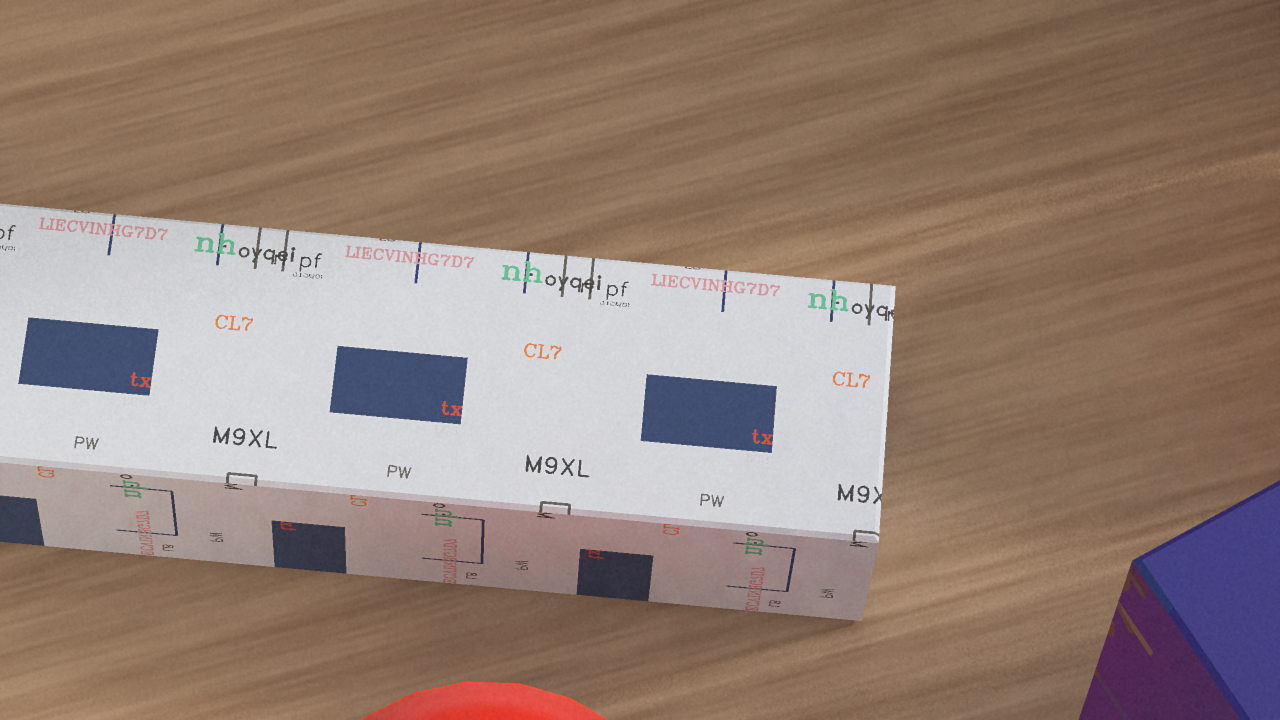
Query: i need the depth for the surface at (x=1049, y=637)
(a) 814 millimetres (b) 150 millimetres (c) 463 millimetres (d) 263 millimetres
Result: (a) 814 millimetres
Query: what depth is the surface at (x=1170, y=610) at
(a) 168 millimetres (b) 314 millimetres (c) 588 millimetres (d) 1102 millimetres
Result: (c) 588 millimetres
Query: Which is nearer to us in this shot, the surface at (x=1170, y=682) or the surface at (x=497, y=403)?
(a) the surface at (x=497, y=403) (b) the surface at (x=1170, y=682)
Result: (b) the surface at (x=1170, y=682)
